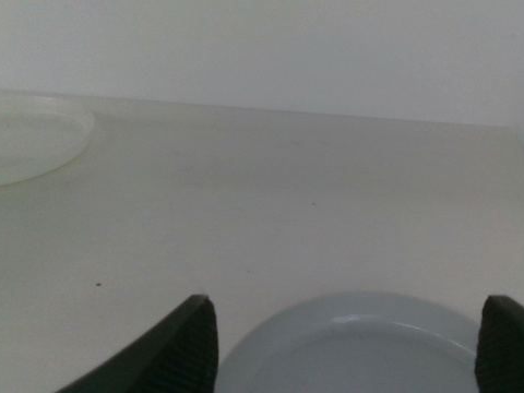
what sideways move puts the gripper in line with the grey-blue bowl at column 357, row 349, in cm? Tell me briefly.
I'd say 1.4 centimetres right.
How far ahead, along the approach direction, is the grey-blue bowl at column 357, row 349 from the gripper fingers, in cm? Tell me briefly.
Close to 14.9 centimetres.
